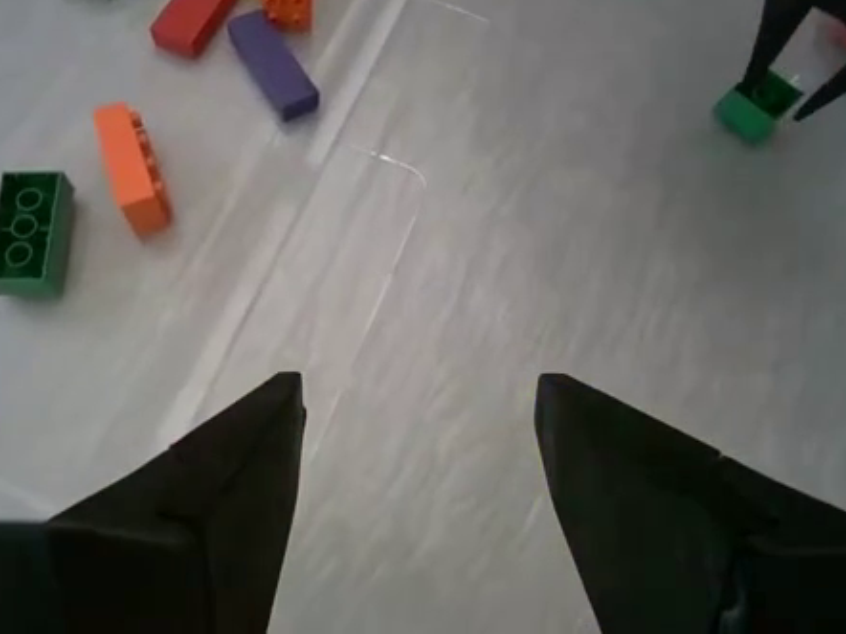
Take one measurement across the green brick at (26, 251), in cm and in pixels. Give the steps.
Real span ~ 6.8 cm
Opposite edges: (21, 298), (36, 171)
Apparent span = sqrt((36 - 21)**2 + (298 - 171)**2) = 128 px
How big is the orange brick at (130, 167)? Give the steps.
Real span ~ 7.3 cm
Opposite edges: (110, 105), (153, 234)
Apparent span = sqrt((153 - 110)**2 + (234 - 105)**2) = 136 px
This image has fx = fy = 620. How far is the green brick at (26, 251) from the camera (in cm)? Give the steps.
Distance from the camera = focal length * real span / apparent span = 620 * 6.8 / 128 = 32.9 cm
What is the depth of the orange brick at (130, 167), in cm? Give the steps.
Distance from the camera = focal length * real span / apparent span = 620 * 7.3 / 136 = 33.3 cm
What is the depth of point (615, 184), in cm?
36.4
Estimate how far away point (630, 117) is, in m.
0.382
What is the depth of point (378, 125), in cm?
37.3
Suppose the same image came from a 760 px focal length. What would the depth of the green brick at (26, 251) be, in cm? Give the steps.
Distance from the camera = focal length * real span / apparent span = 760 * 6.8 / 128 = 40.4 cm
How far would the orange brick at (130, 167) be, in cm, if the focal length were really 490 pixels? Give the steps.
Distance from the camera = focal length * real span / apparent span = 490 * 7.3 / 136 = 26.3 cm
